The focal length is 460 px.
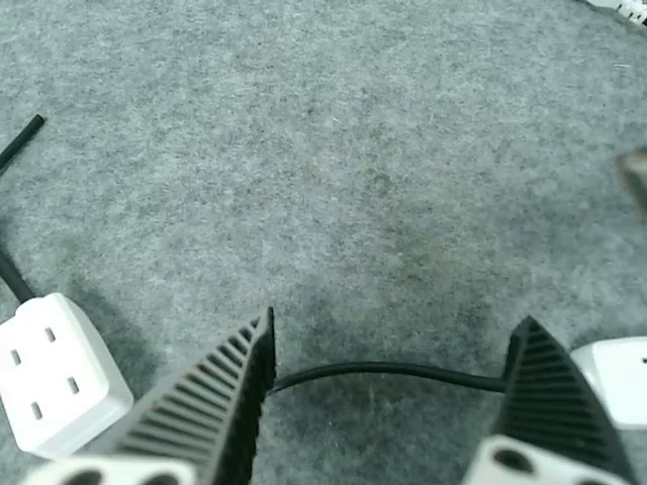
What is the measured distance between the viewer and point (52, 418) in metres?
0.135

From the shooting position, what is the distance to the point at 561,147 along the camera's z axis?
215mm

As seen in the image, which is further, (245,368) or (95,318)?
(95,318)

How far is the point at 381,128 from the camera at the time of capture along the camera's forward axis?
21.7 cm

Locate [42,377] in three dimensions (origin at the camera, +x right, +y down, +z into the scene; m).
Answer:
(-0.087, 0.042, 0.142)

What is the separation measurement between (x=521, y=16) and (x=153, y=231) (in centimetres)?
22.5

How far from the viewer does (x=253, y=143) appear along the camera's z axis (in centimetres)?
21.1

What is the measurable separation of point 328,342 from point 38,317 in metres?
0.100

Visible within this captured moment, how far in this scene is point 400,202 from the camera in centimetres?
20.0

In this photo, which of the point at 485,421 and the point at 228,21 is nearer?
the point at 485,421

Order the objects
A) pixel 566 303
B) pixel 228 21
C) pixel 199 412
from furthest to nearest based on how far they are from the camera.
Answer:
1. pixel 228 21
2. pixel 566 303
3. pixel 199 412

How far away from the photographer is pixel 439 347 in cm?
17.4

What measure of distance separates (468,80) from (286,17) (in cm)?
10.3

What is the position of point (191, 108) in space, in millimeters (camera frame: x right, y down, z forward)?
(-62, -64, 218)

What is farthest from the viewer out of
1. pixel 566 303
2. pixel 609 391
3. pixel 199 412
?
pixel 566 303

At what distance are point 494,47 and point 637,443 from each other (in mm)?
193

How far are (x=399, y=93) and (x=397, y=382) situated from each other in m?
0.139

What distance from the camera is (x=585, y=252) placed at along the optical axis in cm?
19.2

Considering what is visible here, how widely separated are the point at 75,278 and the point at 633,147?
255 millimetres

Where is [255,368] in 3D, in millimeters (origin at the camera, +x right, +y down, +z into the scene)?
(-15, 28, 103)

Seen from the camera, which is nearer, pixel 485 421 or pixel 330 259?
pixel 485 421

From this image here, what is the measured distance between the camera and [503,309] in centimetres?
18.1

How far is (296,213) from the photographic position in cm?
19.6
